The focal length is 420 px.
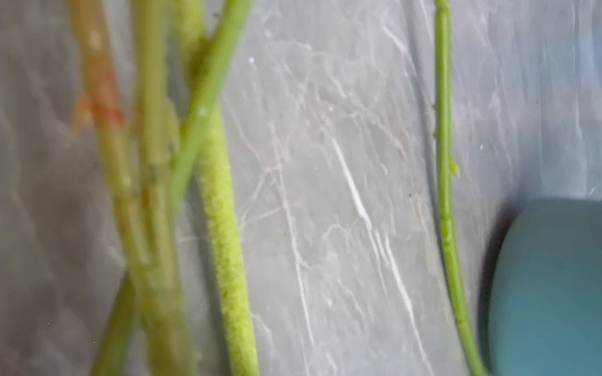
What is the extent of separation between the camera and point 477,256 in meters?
0.205

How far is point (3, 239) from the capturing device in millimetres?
63

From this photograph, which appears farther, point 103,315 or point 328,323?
point 328,323

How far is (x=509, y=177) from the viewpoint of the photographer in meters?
0.230

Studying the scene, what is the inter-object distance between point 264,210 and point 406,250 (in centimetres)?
7.2

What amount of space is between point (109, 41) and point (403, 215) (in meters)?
0.111

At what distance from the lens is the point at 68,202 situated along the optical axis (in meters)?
0.071

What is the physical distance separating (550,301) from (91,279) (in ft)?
0.606

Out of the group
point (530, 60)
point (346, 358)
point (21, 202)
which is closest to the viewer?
point (21, 202)

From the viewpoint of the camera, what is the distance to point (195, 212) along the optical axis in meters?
0.091

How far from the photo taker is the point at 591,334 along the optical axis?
177mm

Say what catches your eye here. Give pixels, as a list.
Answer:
- green stems [163,259]

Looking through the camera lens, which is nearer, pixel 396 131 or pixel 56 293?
pixel 56 293

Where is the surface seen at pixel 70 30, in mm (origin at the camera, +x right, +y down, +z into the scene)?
(-40, -25, 72)

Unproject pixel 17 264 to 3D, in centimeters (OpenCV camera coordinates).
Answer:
(-4.8, 1.2, 6.5)

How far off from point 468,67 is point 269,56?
113mm

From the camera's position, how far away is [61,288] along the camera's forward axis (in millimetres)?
70

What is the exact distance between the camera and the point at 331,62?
124 mm
